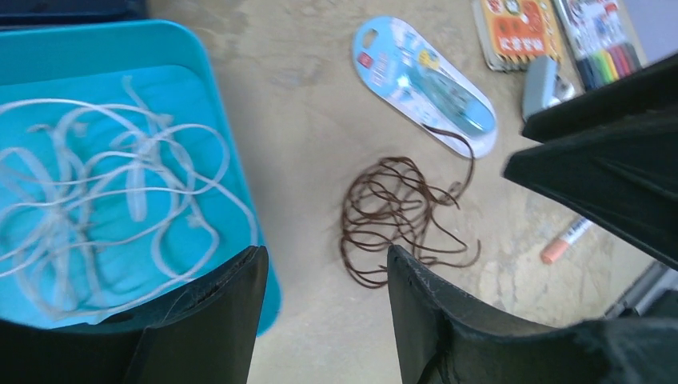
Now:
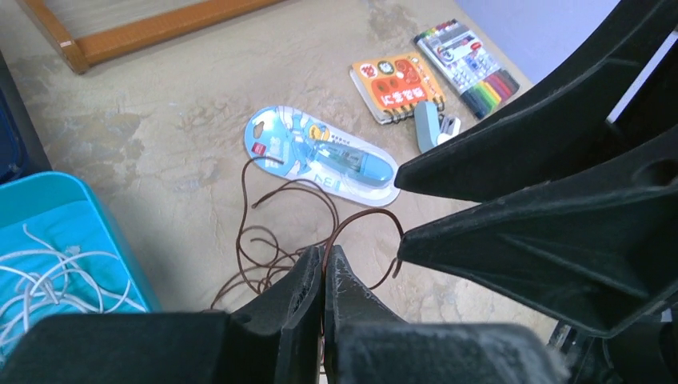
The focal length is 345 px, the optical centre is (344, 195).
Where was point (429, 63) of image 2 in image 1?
[556, 14]
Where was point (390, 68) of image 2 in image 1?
[516, 8]
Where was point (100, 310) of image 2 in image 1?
[187, 188]
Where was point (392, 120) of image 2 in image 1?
[504, 68]
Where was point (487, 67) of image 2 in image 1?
[614, 36]
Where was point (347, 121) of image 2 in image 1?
[457, 56]
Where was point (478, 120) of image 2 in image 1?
[585, 94]
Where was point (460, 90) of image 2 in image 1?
[579, 55]
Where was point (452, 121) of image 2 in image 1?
[565, 86]
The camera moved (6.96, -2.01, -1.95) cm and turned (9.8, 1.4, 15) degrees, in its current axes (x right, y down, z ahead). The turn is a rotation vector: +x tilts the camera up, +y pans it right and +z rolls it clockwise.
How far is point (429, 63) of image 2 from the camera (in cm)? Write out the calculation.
Same point in image 1: (556, 14)
Lens distortion: small
Without the rotation = (556, 14) rotated by (-9.8, -1.4, -15) degrees = (487, 43)
Shift in x = 487 - 429 = 58 px
Pixels from centre = 487 - 344 = 143 px
Depth = (focal length × move right - pixels from centre × move ahead) / shift = (345 × 6.96 - 143 × (-1.95)) / 58 = (2401.2 - (-278.85)) / 58 = 2680.05 / 58 = 46.2 cm
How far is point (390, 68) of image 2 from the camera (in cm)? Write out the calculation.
Same point in image 1: (516, 8)
Lens distortion: small
Without the rotation = (516, 8) rotated by (-9.8, -1.4, -15) degrees = (451, 47)
Shift in x = 451 - 390 = 61 px
Pixels from centre = 451 - 344 = 107 px
Depth = (focal length × move right - pixels from centre × move ahead) / shift = (345 × 6.96 - 107 × (-1.95)) / 61 = (2401.2 - (-208.65)) / 61 = 2609.85 / 61 = 42.8 cm
